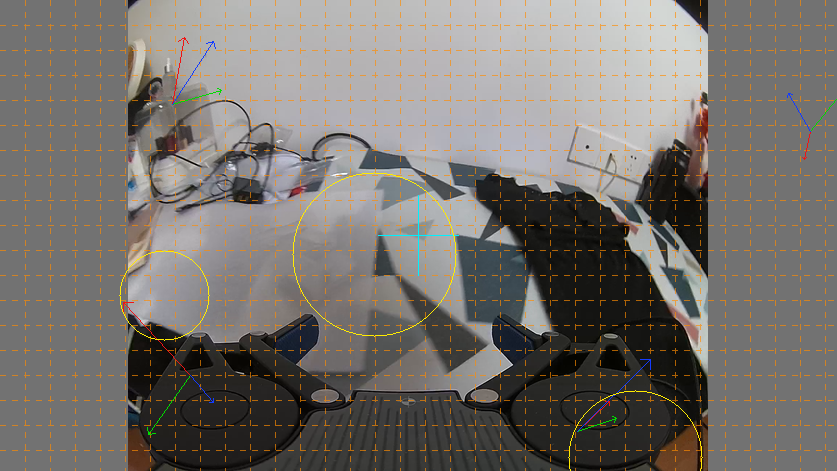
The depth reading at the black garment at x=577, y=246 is 38.5 cm.
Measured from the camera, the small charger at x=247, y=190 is 44.0 cm away.
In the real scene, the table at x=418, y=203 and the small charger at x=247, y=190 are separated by 32.1 cm, point to point.
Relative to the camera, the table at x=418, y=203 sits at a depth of 45.6 cm.
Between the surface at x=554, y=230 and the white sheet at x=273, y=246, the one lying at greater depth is the surface at x=554, y=230.
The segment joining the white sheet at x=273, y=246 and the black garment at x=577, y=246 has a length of 46.8 cm.
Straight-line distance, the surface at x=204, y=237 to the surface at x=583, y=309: 55.3 cm.
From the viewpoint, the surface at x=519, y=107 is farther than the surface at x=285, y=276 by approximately 18.3 cm.
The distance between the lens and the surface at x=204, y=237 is 33.4 cm.
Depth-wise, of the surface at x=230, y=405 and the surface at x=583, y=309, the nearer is the surface at x=230, y=405.
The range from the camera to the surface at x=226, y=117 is 52.5 cm.
